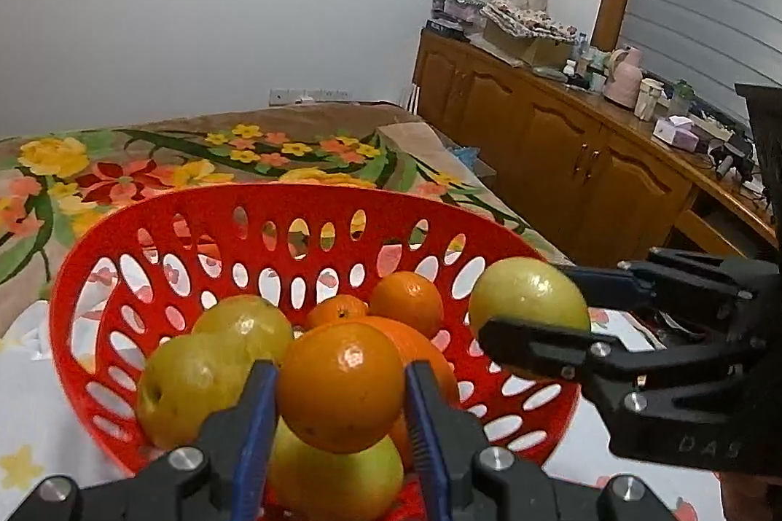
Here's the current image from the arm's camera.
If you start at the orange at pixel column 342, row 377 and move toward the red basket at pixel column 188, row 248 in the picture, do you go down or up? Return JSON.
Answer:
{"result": "up"}
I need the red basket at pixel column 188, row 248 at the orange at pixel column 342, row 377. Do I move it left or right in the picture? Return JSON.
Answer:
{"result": "right"}
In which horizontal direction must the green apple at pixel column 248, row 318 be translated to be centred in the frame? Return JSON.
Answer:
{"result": "right"}
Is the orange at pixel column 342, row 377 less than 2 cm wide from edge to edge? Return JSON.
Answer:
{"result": false}
